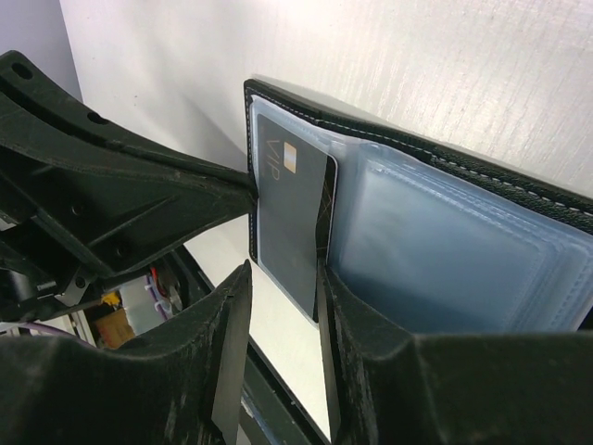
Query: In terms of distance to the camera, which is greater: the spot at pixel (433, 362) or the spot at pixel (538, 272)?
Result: spot at pixel (538, 272)
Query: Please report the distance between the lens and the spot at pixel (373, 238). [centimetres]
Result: 12.0
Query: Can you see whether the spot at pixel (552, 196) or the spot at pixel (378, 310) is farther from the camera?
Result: spot at pixel (378, 310)
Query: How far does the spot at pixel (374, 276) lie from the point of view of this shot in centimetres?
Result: 12.5
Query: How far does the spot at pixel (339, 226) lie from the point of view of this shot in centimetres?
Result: 13.3
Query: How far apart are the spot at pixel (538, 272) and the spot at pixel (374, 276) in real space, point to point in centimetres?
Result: 5.2
